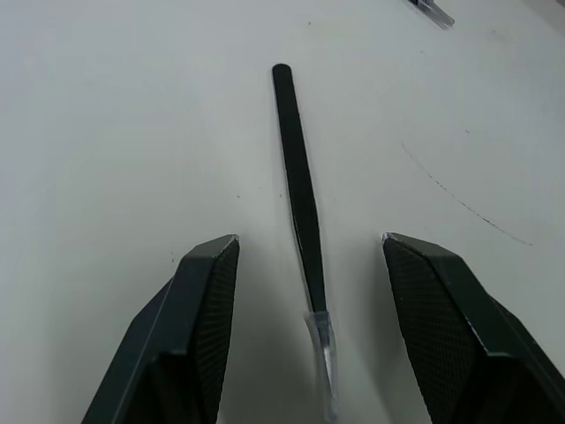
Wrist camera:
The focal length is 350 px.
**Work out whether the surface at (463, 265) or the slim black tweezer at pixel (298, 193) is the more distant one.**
the slim black tweezer at pixel (298, 193)

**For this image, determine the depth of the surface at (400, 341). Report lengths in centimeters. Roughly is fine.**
about 9 cm

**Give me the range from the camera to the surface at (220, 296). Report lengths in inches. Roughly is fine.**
about 3 in

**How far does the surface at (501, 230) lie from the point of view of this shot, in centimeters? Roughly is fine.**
about 11 cm

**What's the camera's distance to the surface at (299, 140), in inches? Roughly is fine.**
about 5 in

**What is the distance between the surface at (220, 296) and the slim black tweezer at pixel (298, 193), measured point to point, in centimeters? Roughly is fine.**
about 5 cm

